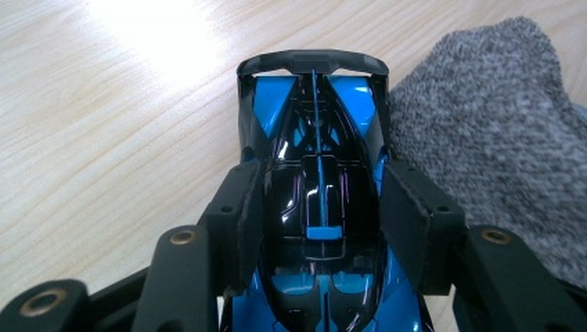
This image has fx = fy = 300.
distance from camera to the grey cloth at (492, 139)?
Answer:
Estimated at 117 millimetres.
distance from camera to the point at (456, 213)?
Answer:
Estimated at 66 millimetres.
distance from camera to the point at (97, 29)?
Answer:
Estimated at 200 millimetres.
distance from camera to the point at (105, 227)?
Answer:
Estimated at 133 millimetres.
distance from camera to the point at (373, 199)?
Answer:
Estimated at 95 millimetres.
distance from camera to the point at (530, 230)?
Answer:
Estimated at 115 millimetres.
